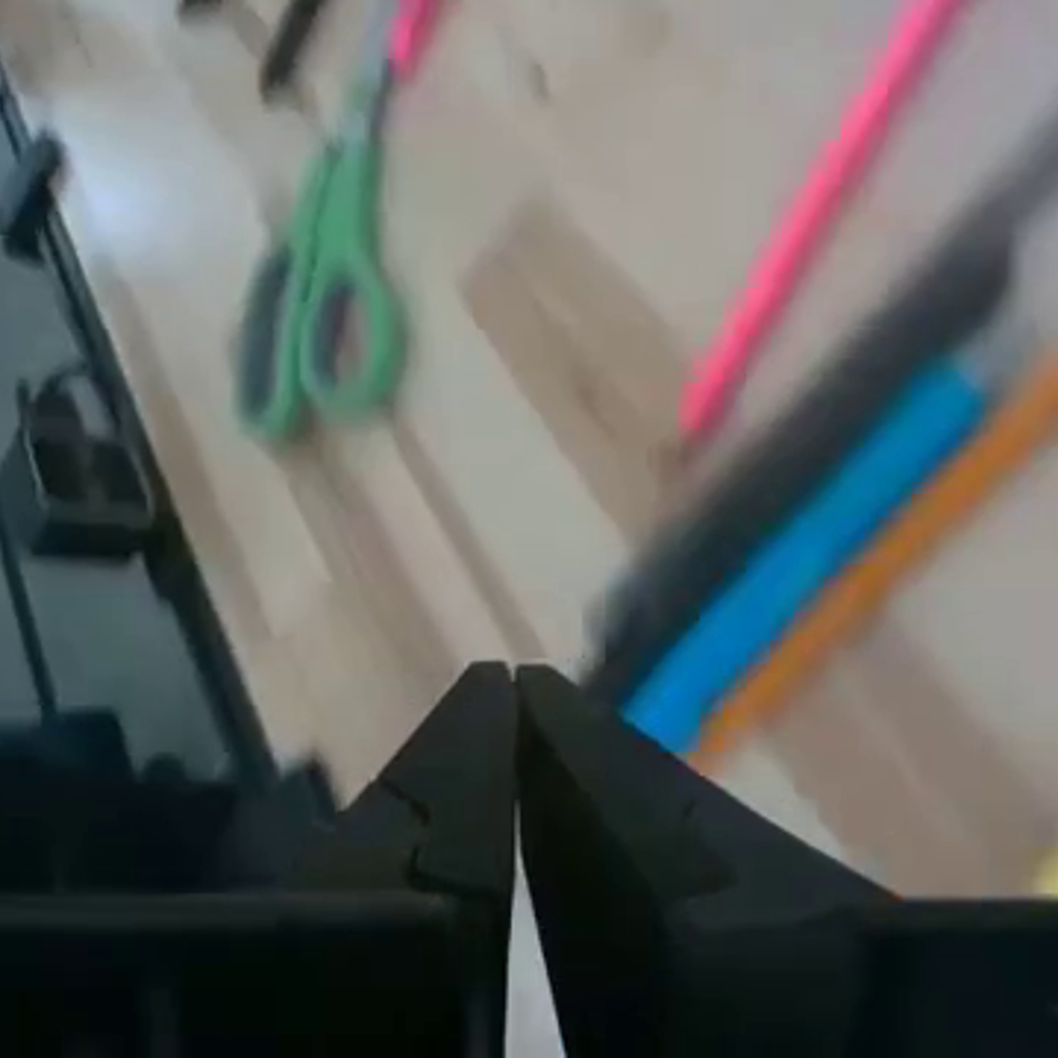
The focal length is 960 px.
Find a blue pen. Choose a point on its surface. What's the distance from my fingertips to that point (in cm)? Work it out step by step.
Where the fingertips would meet: at (514, 699), depth ≈ 10.9 cm
Blue pen: at (936, 412), depth ≈ 18.0 cm
Forward = object depth − fingertip depth = 18.0 − 10.9 = 7.1 cm
Right of the fingertips ≈ 8.7 cm
Down from the fingertips ≈ -4.2 cm
Distance = √(forward² + right² + down²) = √(7.1² + 8.7² + (-4.2)²) = 12.0 cm
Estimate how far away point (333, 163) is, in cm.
31.4
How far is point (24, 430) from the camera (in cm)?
35.0
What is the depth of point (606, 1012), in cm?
7.1
